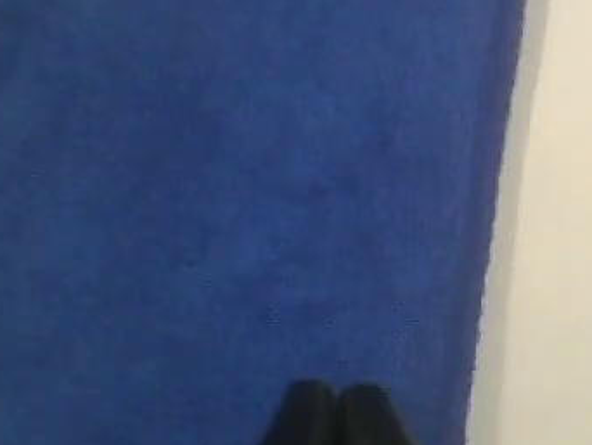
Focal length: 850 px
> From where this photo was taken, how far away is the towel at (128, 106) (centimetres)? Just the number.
17.4
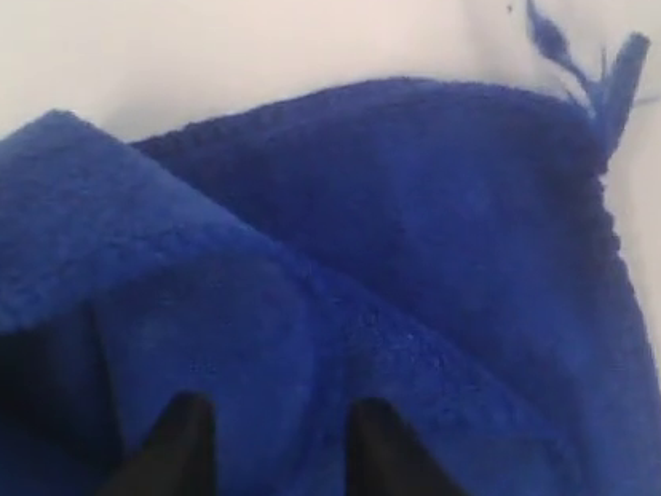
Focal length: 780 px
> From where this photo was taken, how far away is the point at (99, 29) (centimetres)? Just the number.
16.4
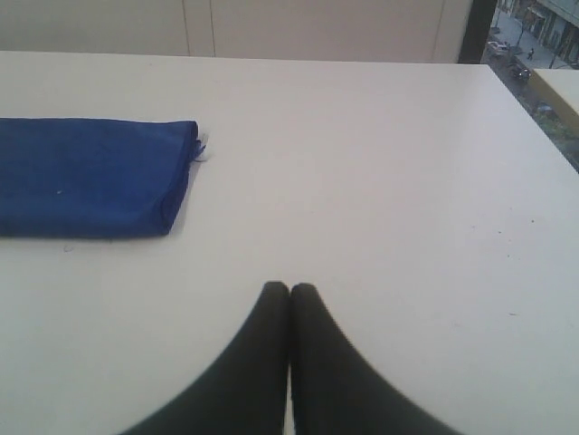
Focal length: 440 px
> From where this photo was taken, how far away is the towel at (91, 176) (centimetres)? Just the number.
41.8
